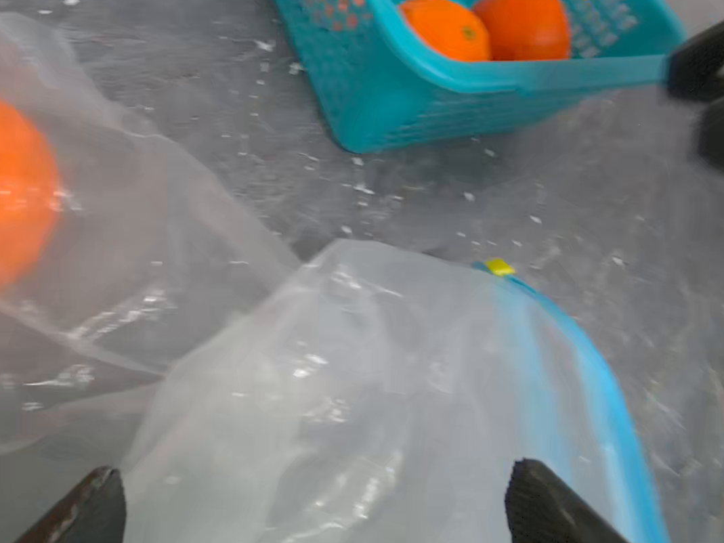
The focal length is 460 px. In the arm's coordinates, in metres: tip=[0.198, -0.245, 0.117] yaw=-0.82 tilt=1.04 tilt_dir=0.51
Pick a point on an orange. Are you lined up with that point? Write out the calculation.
Orange: pixel (524, 14)
Spot straight below the gripper: (219, 504)
Error right in the image ≈ 0.161 m
Error up in the image ≈ 0.268 m
Image right, in the arm's axes = (cos(yaw), sin(yaw)) = (cos(-0.82), sin(-0.82)) = (0.682, -0.731)
Image up, in the arm's axes = (-sin(yaw), cos(yaw)) = (0.731, 0.682)
Move = error right × image right + error up × image up = 0.161 × (0.682, -0.731) + 0.268 × (0.731, 0.682) = (0.306, 0.065) m
New position = tip + move = (0.198, -0.245) + (0.306, 0.065) = (0.504, -0.180) m
Length of the move = √(0.306² + 0.065²) = 0.313 m
Lined up (within 0.02 m)? 0.313 ≥ 0.02, so no
